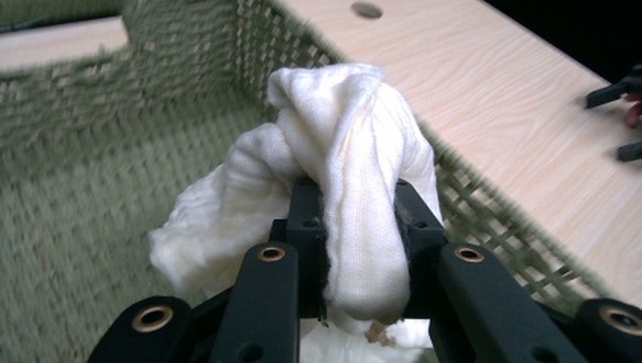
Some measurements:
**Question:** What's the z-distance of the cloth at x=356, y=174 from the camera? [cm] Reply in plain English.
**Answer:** The cloth at x=356, y=174 sits 8.6 cm from the camera.

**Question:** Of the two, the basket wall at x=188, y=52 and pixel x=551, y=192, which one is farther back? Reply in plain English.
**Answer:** Out of the basket wall at x=188, y=52 and pixel x=551, y=192, the one further from the camera is pixel x=551, y=192.

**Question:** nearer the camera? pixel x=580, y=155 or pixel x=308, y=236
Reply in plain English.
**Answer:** Between pixel x=580, y=155 and pixel x=308, y=236, the one that comes first in depth is pixel x=308, y=236.

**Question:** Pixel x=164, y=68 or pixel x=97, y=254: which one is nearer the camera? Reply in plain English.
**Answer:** Pixel x=164, y=68 and pixel x=97, y=254 differ in depth, and the closer of them is pixel x=97, y=254.

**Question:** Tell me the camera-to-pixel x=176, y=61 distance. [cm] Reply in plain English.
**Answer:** The z-distance from the camera to pixel x=176, y=61 is 28.7 cm.

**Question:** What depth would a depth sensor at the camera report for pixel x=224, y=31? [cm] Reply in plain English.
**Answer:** Along the camera's viewing axis, pixel x=224, y=31 is 29.2 cm out.

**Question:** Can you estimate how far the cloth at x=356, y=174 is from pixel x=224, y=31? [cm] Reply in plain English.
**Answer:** Measured in 3D, the distance from pixel x=224, y=31 to the cloth at x=356, y=174 is 26.2 cm.

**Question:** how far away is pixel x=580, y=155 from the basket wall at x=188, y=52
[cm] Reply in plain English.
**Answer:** Between the basket wall at x=188, y=52 and pixel x=580, y=155, the distance is 44.7 cm.

